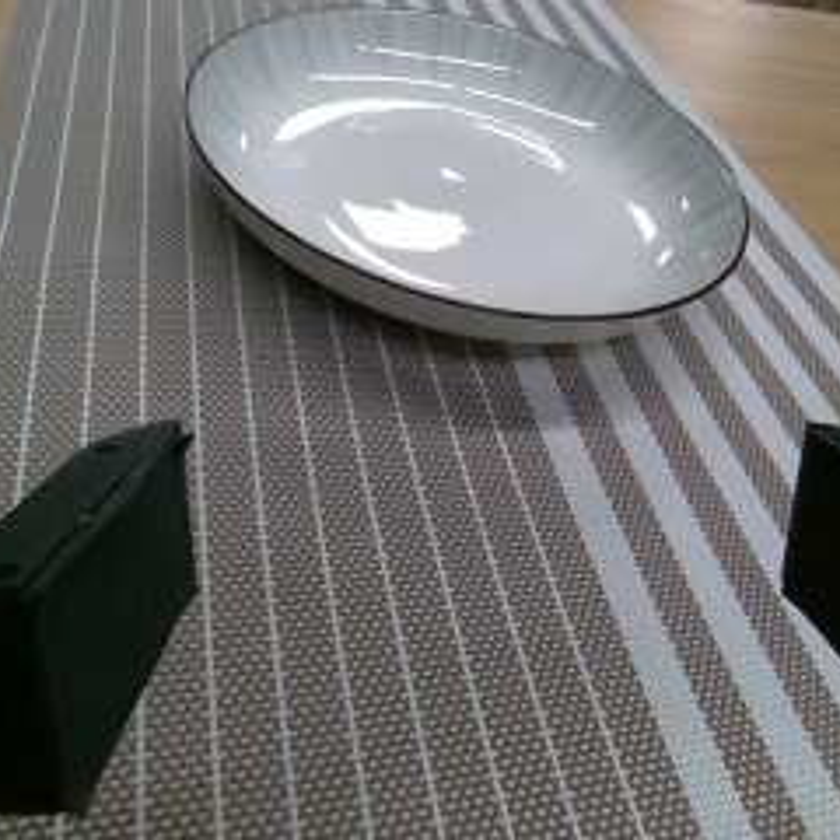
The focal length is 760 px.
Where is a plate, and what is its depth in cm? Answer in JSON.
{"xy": [453, 166], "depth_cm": 27.9}
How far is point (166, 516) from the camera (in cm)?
8.8
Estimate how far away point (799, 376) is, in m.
0.242
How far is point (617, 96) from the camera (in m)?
0.289
